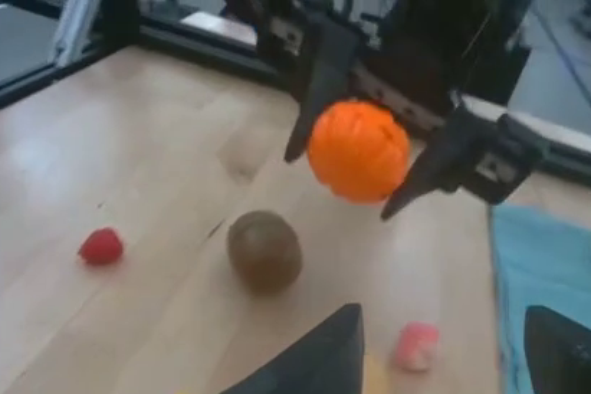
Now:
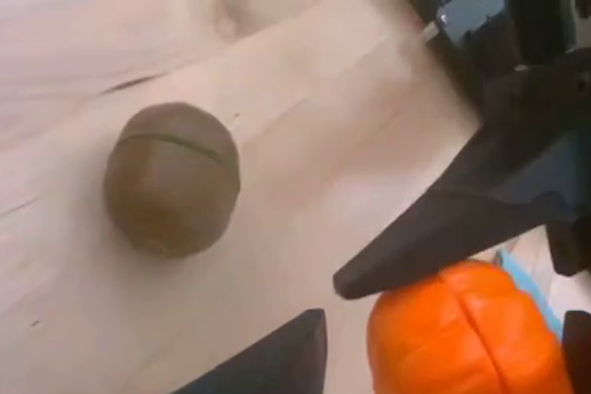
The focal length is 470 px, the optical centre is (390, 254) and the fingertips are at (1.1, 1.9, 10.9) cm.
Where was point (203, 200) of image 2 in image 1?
[283, 243]
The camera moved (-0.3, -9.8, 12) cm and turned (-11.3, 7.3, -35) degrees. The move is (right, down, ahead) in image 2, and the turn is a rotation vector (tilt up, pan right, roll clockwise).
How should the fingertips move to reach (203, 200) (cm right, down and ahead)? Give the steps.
Match in image 1: (283, 243)
Lens distortion: small
With the camera's turn undone = (283, 243) rotated by (11.3, -7.3, 35) degrees = (273, 69)
Disparity in y = 69 - 200 = -131 px
Pixels from centre = 69 - 254 = -185 px
Depth = (focal length * move down - pixels from centre * move ahead) / disparity = (470 * (-9.8) - (-185) * 12) / (-131) = (-4606 - (-2220)) / (-131) = -2386 / (-131) = 18.2 cm
Right of the camera = (x - centre x) * depth / focal length = (203 - 390) * 18.2 / 470 = -7.2 cm
Down from the camera = (y - centre y) * depth / focal length = (200 - 254) * 18.2 / 470 = -2.1 cm
Offset = (right, down, depth) - fingertips = (-7.2, -2.1, 18.2) - (1.1, 1.9, 10.9) = (-8.3, -4.0, 7.3) cm
Between the fingers? no
